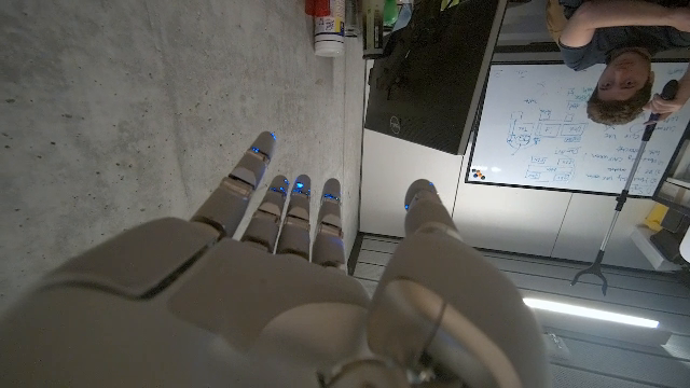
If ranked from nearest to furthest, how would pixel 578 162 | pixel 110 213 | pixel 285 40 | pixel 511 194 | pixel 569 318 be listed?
pixel 110 213 → pixel 285 40 → pixel 569 318 → pixel 578 162 → pixel 511 194

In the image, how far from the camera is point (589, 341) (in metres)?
1.403

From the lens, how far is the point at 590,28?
0.971m

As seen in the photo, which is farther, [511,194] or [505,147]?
[511,194]

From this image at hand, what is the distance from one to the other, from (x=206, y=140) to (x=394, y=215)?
2.080m

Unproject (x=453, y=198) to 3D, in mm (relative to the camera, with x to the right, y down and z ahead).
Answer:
(1005, -8, 2124)

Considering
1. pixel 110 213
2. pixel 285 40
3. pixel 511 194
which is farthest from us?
pixel 511 194

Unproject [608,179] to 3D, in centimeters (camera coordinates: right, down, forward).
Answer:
(178.0, -12.5, 158.7)

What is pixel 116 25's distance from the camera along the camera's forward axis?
0.274m

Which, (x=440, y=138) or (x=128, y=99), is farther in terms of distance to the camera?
(x=440, y=138)

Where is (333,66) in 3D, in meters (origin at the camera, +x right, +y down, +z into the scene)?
(-0.031, -0.580, 1.123)

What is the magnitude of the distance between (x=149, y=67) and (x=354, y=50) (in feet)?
4.744

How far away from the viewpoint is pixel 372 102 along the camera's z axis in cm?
104.7

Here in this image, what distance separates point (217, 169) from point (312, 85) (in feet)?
1.836

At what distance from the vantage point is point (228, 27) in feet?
1.447

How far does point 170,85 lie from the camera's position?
344 mm

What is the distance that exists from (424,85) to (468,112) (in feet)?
0.630

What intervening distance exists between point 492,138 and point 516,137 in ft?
0.492

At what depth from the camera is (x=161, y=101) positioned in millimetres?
332

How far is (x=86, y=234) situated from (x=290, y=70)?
0.597m

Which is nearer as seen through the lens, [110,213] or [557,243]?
[110,213]

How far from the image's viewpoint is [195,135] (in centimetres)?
39.4

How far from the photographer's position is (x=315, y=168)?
995 millimetres
